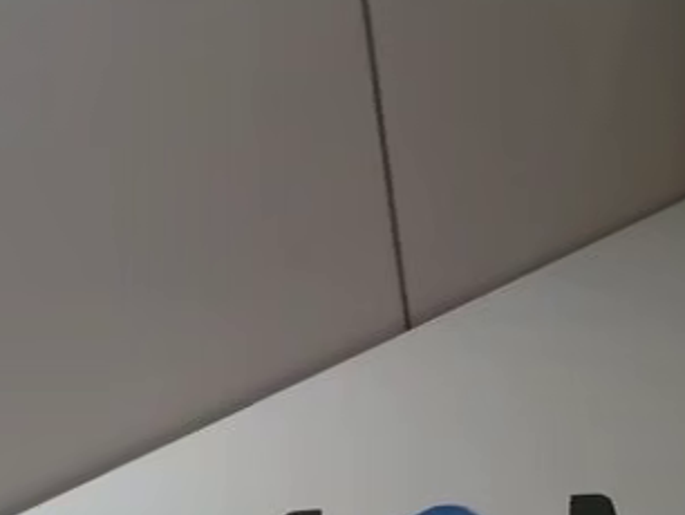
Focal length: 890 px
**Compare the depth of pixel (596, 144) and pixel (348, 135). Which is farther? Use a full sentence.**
Given pixel (596, 144) and pixel (348, 135), the farther one from the lens is pixel (596, 144).

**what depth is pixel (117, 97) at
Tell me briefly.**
Judging by eye, pixel (117, 97) is 503 mm from the camera.

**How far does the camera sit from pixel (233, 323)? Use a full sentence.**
In this image, the depth of pixel (233, 323) is roughly 585 mm.

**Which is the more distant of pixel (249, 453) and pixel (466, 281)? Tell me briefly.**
For pixel (249, 453) versus pixel (466, 281), the deeper object is pixel (466, 281).

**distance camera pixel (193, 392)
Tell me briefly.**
In camera coordinates, pixel (193, 392) has a depth of 578 mm.

